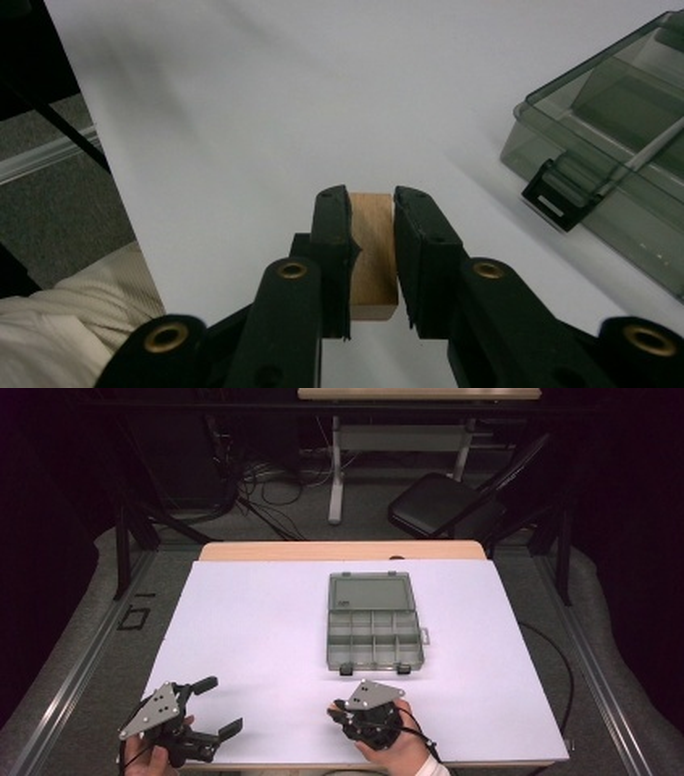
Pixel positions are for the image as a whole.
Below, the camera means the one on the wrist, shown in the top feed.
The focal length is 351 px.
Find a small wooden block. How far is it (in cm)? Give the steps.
Pixel: (371, 258)
Edge pixels: (372, 192), (374, 320)
Span in pixels = √((374 − 372)² + (320 − 192)²) = 128 px
True span ≈ 3.5 cm
Distance from the camera = focal length × true span / span in pixels = 351 × 3.5 / 128 = 9.6 cm
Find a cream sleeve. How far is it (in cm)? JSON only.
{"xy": [76, 324], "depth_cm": 22.8}
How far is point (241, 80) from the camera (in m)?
0.241
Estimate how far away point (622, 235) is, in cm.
15.0
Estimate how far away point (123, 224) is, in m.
1.027
